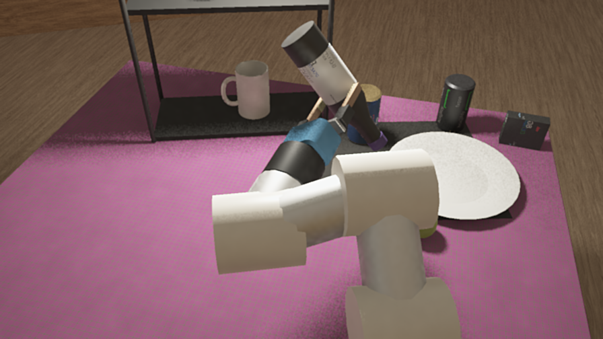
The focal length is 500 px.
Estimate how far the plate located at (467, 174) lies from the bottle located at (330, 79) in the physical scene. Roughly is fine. That's roughly 448 millimetres.
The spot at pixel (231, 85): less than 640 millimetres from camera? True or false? false
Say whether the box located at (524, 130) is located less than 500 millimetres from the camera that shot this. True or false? false
